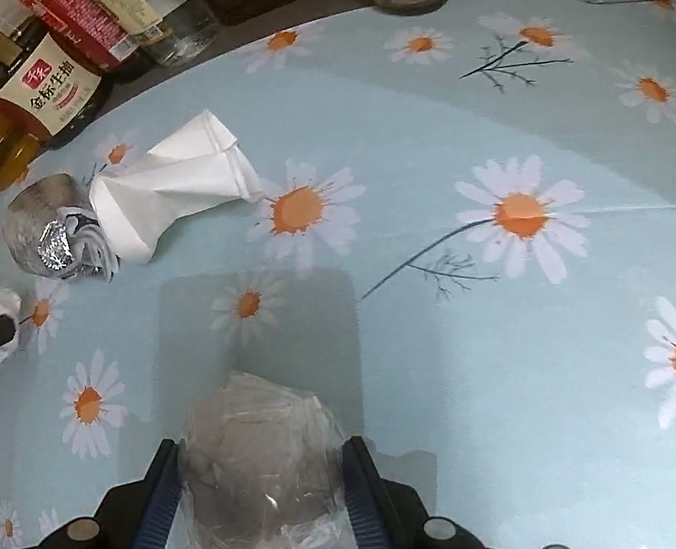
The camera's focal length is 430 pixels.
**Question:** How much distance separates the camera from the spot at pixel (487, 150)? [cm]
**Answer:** 18.8

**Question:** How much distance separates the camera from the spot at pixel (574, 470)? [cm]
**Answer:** 12.6

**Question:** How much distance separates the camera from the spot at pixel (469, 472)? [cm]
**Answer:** 13.7

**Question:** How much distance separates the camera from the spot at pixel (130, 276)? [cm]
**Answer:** 22.9

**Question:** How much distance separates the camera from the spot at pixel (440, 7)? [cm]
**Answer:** 24.0

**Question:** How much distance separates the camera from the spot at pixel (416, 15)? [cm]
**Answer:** 24.3

